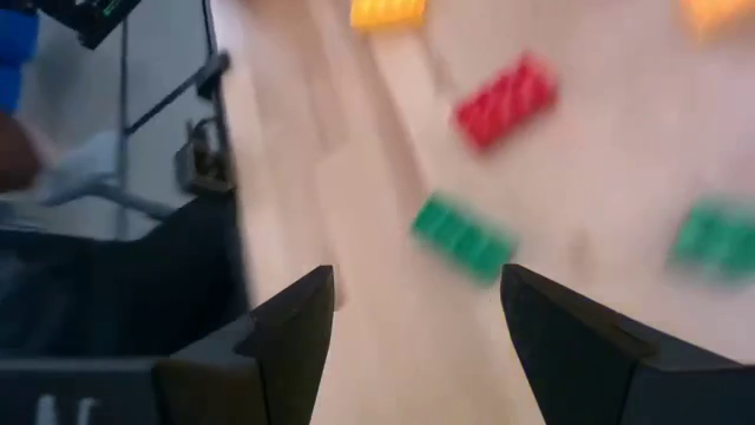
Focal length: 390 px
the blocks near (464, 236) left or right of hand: right
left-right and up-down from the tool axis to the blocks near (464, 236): right by 4.2cm and down by 4.3cm
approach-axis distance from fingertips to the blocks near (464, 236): 12.7cm
